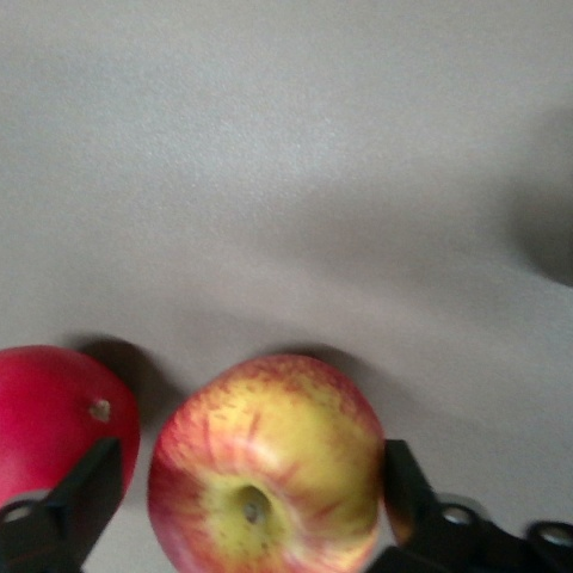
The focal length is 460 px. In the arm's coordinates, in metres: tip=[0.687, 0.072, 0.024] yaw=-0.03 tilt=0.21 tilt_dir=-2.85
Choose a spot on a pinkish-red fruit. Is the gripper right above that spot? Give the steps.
Pinkish-red fruit: pixel (10, 436)
Where the gripper would land: (251, 466)
Error right in the image ≈ -0.065 m
Error up in the image ≈ 0.024 m
Image right, in the arm's axes = (cos(yaw), sin(yaw)) = (cos(-0.03), sin(-0.03)) = (1.000, -0.030)
Image up, in the arm's axes = (-sin(yaw), cos(yaw)) = (0.030, 1.000)
Move = error right * image right + error up * image up = -0.065 * (1.000, -0.030) + 0.024 * (0.030, 1.000) = (-0.064, 0.026) m
New position = tip + move = (0.687, 0.072) + (-0.064, 0.026) = (0.623, 0.098) m
Distance to move = sqrt((-0.064)^2 + 0.026^2) = 0.069 m
Lined up (within 0.02 m)? 0.069 >= 0.02, so no
